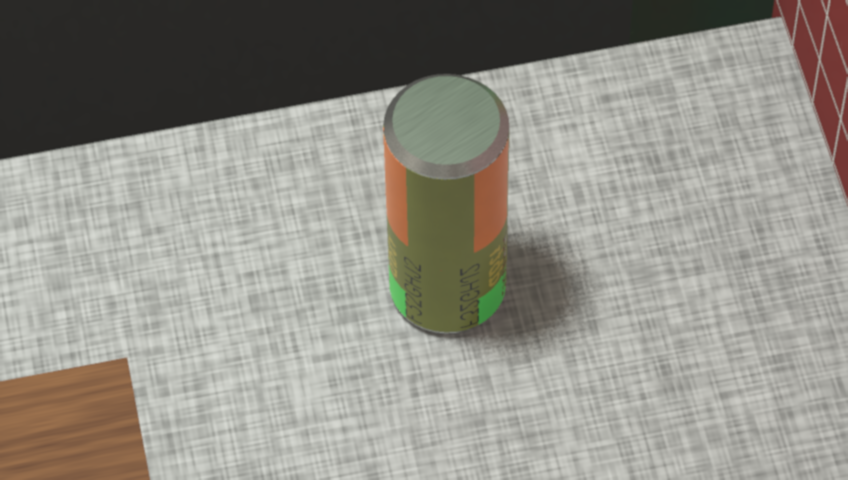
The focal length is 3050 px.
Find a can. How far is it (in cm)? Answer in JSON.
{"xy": [447, 201], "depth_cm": 128.0}
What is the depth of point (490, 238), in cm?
131.9
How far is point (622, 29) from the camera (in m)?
1.970
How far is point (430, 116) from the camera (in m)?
1.277
